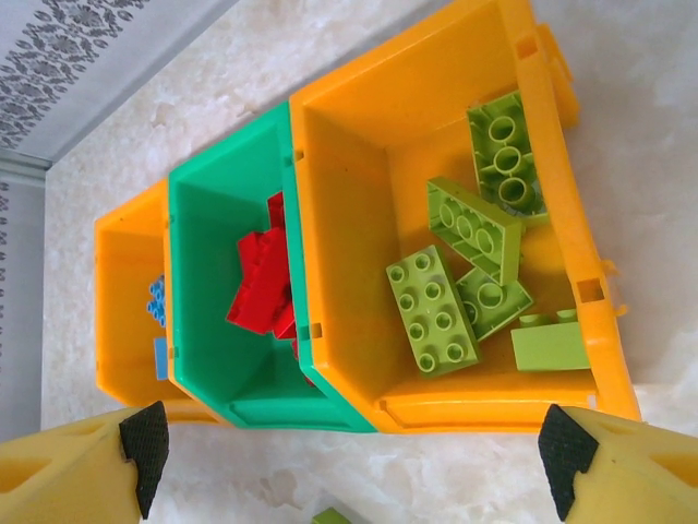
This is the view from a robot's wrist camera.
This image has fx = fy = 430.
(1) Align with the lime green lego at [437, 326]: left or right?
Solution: right
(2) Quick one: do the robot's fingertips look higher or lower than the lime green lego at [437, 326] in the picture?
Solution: lower
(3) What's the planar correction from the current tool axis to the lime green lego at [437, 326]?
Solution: right 1.7 inches and down 1.8 inches
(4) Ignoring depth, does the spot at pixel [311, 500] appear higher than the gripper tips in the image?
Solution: no
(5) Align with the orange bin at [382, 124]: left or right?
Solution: right
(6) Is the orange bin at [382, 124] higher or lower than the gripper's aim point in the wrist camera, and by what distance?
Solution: up 1.5 inches
